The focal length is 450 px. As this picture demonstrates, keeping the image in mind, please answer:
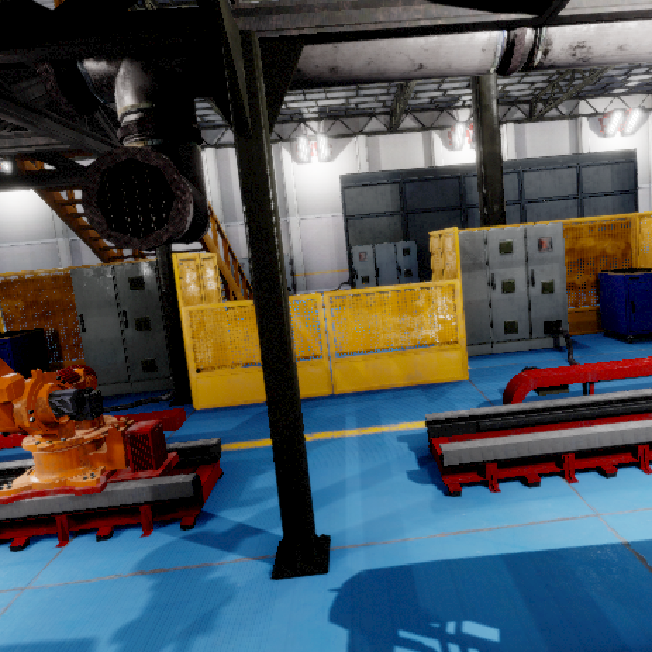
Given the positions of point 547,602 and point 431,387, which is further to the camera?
point 431,387

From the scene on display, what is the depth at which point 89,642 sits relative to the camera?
9.28 ft

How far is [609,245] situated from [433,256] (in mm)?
3455

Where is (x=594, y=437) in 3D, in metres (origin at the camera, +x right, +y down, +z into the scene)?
(2.22, 0.91, 3.56)

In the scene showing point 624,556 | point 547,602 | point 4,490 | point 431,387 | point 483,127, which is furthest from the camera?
point 483,127

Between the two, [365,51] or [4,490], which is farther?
[4,490]

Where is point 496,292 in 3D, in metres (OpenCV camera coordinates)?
(3.00, -0.60, 7.57)

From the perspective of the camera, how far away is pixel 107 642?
2806 mm

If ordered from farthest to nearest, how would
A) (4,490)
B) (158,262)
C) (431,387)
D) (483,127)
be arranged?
(483,127) > (158,262) > (431,387) > (4,490)

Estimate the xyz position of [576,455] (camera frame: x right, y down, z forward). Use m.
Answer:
(2.14, 1.10, 3.71)

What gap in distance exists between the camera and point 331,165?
77.3ft

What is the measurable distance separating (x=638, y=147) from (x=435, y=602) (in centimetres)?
2832

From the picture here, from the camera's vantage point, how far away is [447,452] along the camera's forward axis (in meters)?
3.64

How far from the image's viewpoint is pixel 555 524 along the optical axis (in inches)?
123

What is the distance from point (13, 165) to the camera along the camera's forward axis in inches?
269

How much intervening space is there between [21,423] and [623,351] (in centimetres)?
784

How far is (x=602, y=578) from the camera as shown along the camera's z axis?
261 cm

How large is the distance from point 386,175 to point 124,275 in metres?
9.32

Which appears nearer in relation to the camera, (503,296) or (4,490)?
(4,490)

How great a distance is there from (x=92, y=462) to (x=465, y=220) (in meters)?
13.2

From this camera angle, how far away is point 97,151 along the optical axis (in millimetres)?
5114

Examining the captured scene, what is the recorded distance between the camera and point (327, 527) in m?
3.54

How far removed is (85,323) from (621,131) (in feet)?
88.5
